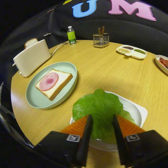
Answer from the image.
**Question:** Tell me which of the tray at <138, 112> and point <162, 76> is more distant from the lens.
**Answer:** Point <162, 76>.

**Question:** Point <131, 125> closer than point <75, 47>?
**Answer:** Yes.

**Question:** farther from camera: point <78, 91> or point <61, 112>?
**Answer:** Point <78, 91>.

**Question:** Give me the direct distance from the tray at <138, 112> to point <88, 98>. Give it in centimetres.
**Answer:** 11 centimetres.

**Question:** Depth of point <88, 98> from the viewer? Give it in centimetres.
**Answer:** 16 centimetres.

